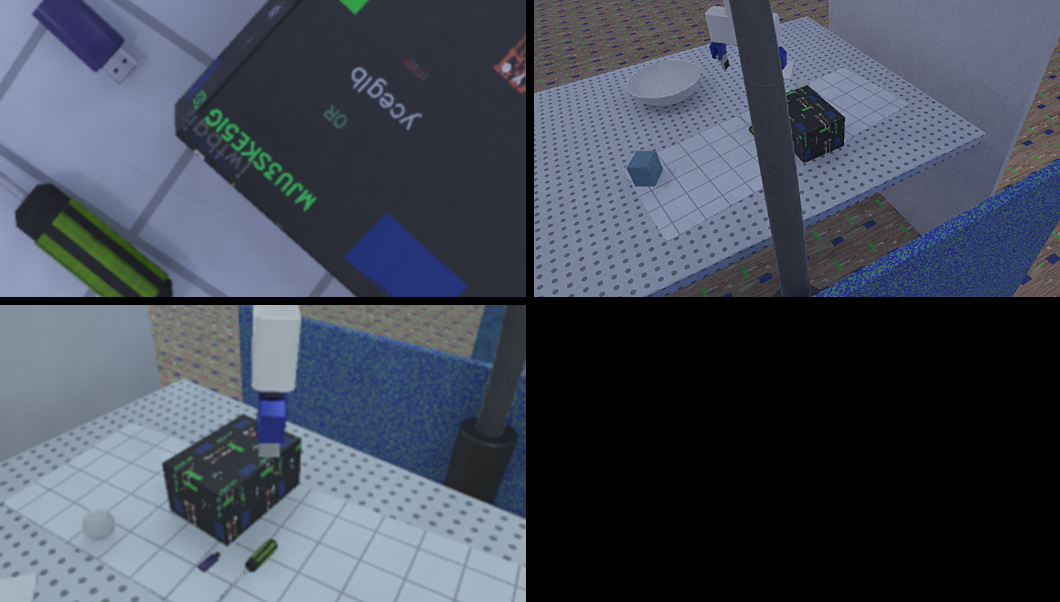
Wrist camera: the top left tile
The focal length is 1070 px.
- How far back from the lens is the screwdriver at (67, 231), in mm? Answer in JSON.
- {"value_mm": 290}
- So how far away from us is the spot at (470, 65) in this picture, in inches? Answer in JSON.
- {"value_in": 9.0}
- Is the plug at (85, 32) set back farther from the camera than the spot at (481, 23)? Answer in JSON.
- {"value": true}
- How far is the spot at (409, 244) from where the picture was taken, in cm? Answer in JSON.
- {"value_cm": 23.1}
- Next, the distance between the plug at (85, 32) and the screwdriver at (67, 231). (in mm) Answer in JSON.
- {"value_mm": 55}
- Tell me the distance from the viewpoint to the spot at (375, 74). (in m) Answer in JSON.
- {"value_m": 0.226}
